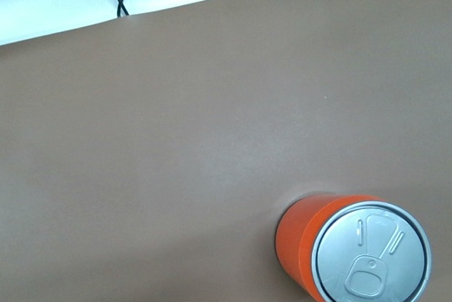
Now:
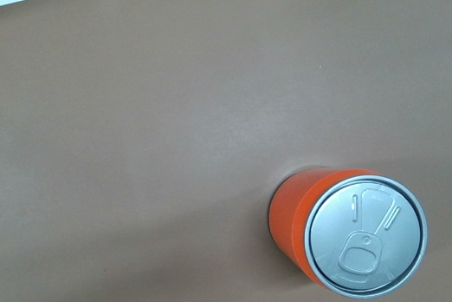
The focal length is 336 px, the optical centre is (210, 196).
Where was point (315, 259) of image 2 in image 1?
[322, 282]
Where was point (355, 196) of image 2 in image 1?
[360, 221]
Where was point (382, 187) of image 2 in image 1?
[386, 212]
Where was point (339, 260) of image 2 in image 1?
[346, 283]
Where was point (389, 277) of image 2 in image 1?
[394, 301]
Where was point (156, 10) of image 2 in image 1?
[170, 44]
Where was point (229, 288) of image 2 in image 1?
out of view
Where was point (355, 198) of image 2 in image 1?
[360, 223]
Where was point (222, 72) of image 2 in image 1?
[232, 101]
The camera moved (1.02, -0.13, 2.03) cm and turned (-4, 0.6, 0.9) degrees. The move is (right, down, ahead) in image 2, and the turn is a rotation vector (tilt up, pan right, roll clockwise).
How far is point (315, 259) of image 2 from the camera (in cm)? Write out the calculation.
In image 1: (322, 282)
Lens distortion: small
With the camera's turn undone = (322, 282) rotated by (4, -0.6, -0.9) degrees = (318, 255)
Parallax in y = 255 - 259 = -4 px, too small to triangulate
Estimated depth ~ 44.7 cm
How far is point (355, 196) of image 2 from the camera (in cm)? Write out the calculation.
In image 1: (360, 221)
Lens distortion: small
With the camera's turn undone = (360, 221) rotated by (4, -0.6, -0.9) degrees = (356, 195)
Parallax in x = 356 - 355 = 1 px, too small to triangulate
Estimated depth ~ 43.7 cm
